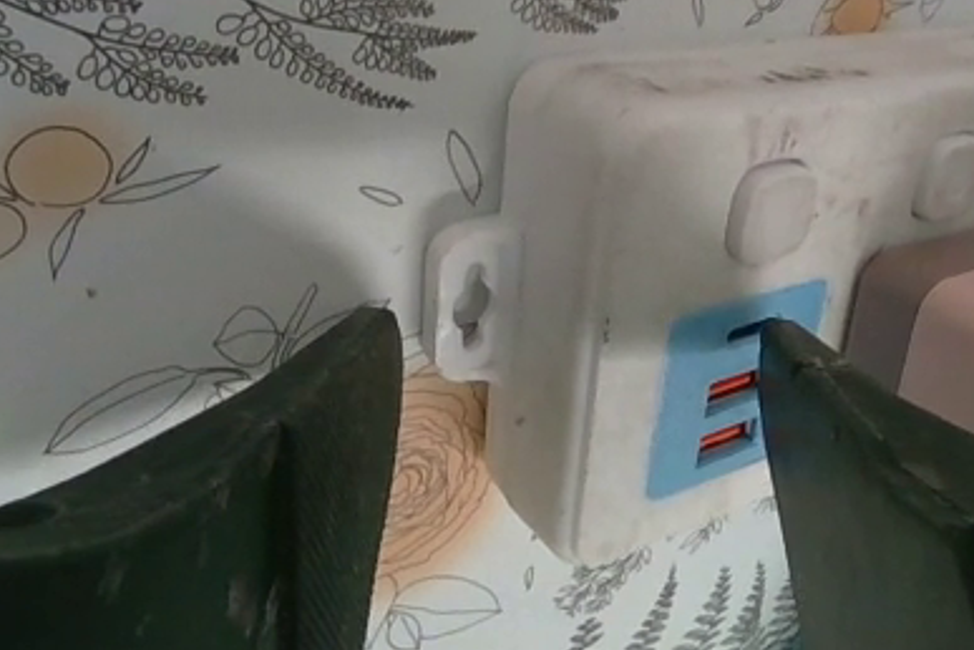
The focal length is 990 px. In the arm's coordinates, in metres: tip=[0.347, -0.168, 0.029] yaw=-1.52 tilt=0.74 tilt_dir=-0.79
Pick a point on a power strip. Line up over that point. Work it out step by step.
Power strip: pixel (630, 144)
Spot straight below the gripper: (577, 332)
Gap right in the picture: about 0.002 m
Gap up in the picture: about 0.033 m
Picture right, in the arm's axes = (cos(yaw), sin(yaw)) = (cos(-1.52), sin(-1.52)) = (0.051, -0.999)
Picture up, in the arm's axes = (-sin(yaw), cos(yaw)) = (0.999, 0.051)
Move = gap right * picture right + gap up * picture up = 0.002 * (0.051, -0.999) + 0.033 * (0.999, 0.051) = (0.033, 0.000) m
New position = tip + move = (0.347, -0.168) + (0.033, 0.000) = (0.380, -0.168) m
Length of the move = sqrt(0.033^2 + 0.000^2) = 0.033 m
Lined up already (within 0.02 m)? 0.033 >= 0.02, so no
